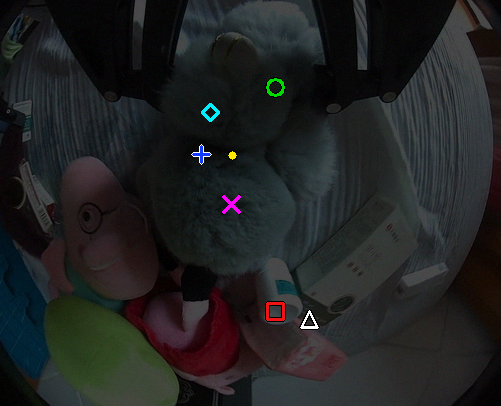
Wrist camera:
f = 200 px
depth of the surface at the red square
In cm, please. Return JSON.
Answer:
{"estimate_cm": 12.8}
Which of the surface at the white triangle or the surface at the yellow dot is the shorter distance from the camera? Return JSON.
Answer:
{"estimate": "surface at the yellow dot"}
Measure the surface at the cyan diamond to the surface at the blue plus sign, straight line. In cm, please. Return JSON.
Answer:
{"estimate_cm": 1.8}
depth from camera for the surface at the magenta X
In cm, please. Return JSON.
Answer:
{"estimate_cm": 7.2}
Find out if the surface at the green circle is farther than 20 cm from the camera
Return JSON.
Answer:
{"estimate": false}
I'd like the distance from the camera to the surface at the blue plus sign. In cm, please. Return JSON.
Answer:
{"estimate_cm": 7.3}
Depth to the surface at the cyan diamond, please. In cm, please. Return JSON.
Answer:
{"estimate_cm": 6.2}
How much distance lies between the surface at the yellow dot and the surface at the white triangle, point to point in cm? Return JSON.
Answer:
{"estimate_cm": 18.1}
